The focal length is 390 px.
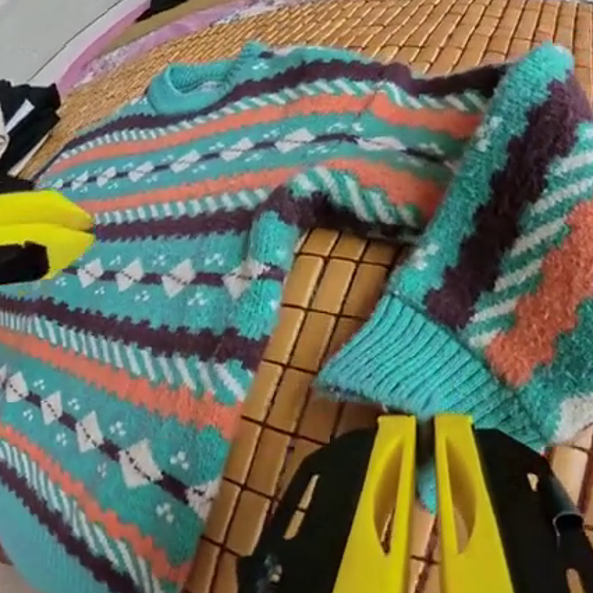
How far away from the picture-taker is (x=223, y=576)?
0.212 m

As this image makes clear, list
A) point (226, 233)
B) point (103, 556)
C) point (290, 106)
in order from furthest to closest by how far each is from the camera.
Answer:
point (290, 106)
point (226, 233)
point (103, 556)

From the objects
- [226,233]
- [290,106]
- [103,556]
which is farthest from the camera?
[290,106]

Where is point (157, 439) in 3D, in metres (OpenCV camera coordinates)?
(-0.099, 0.090, 0.257)

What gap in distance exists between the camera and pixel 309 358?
26.3 cm

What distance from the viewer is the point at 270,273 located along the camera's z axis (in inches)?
10.60

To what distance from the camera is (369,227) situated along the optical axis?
0.905 ft

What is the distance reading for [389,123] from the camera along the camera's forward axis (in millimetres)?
327

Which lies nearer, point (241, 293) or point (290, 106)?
point (241, 293)

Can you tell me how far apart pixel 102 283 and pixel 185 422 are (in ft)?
0.699

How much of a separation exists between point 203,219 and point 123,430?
0.185m

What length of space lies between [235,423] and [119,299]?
193 millimetres

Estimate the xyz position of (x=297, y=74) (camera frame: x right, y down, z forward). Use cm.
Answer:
(-1.4, -25.3, 43.2)

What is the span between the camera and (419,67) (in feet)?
1.348

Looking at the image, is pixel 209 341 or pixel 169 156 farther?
pixel 169 156

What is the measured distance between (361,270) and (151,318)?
17.4cm

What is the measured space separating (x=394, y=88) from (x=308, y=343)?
26.0 centimetres

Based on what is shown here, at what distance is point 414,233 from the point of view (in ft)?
0.845

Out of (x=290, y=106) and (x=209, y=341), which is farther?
(x=290, y=106)

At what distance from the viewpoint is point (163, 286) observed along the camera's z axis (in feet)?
1.108

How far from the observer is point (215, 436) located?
23.4 cm

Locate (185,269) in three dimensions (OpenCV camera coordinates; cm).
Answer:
(-9.1, -2.5, 33.2)

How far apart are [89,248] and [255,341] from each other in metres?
0.297
